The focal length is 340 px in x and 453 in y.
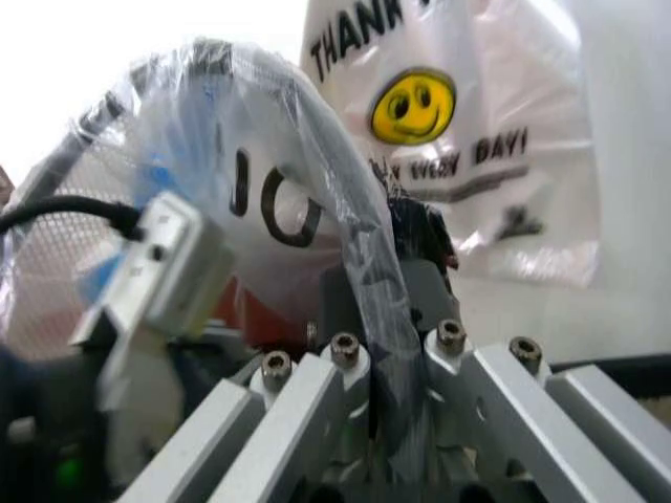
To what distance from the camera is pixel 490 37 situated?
0.300 m

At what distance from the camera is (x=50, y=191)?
16.1cm

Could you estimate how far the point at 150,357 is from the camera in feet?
0.468

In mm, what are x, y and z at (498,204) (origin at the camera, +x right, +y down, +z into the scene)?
(175, -39, 359)

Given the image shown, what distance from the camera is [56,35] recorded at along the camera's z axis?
503mm

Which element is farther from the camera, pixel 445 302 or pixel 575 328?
pixel 575 328

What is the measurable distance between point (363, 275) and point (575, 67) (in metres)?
0.282

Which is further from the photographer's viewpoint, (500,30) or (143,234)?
(500,30)

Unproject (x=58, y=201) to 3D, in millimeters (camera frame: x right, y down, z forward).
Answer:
(-122, -17, 149)

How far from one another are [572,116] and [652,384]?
303mm

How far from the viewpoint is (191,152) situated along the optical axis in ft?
0.471

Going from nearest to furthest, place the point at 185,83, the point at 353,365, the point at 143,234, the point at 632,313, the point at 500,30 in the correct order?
1. the point at 353,365
2. the point at 185,83
3. the point at 143,234
4. the point at 500,30
5. the point at 632,313

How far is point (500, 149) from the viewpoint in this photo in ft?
1.101

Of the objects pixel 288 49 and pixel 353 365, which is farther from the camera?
pixel 288 49

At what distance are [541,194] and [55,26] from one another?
0.672 m

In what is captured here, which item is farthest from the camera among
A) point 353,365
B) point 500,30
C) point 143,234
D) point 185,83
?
point 500,30

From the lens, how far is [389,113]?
0.391 m

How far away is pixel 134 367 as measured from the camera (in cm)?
13.9

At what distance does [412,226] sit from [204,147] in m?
0.088

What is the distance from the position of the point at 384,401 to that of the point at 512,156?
30.6 cm

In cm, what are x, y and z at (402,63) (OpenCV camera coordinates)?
(7.4, -15.5, 36.7)

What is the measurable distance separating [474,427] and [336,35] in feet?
1.159

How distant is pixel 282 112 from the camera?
112mm
